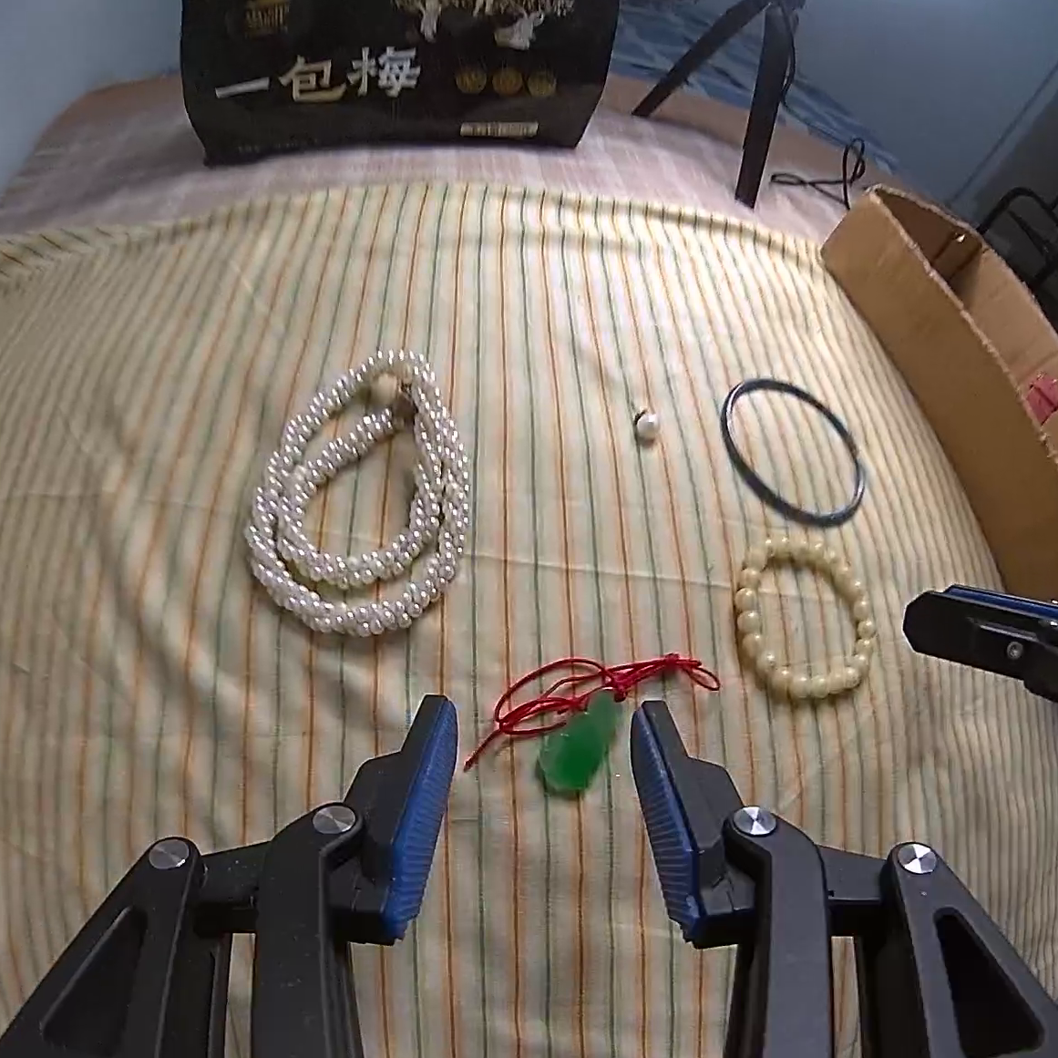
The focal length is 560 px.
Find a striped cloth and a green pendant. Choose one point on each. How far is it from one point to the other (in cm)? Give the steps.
Striped cloth: at (534, 990), depth ≈ 12.5 cm
Green pendant: at (574, 751), depth ≈ 15.1 cm
Difference across the image ≈ 6.8 cm
Depth difference = 15.1 - 12.5 = 2.6 cm
Total distance = sqrt(difference across the image^2 + depth difference^2) = sqrt(6.8^2 + 2.6^2) = 7.3 cm
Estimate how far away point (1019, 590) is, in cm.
20.5
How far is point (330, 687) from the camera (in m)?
0.142
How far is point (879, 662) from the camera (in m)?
0.181
